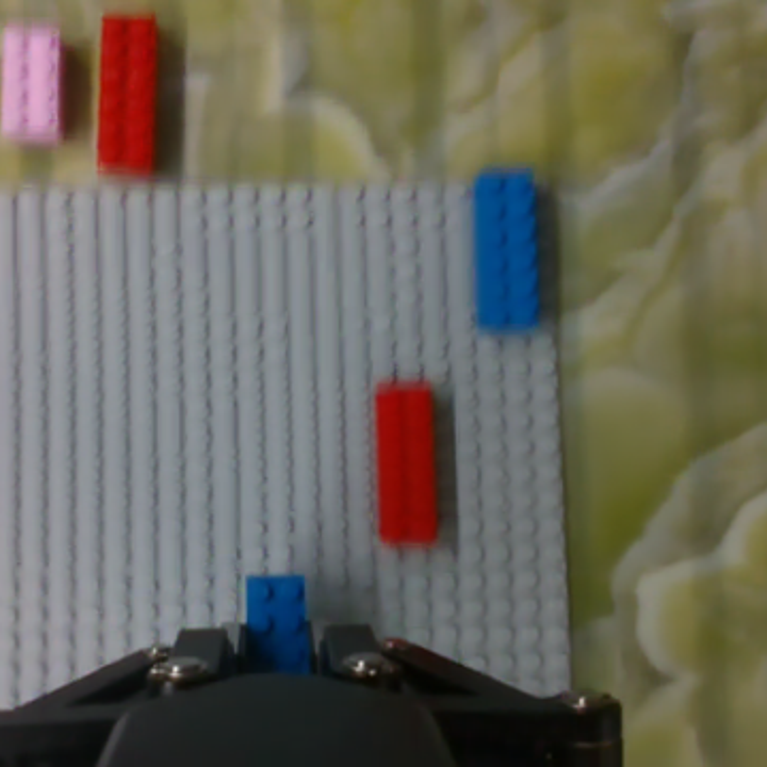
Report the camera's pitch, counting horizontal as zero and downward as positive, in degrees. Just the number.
82
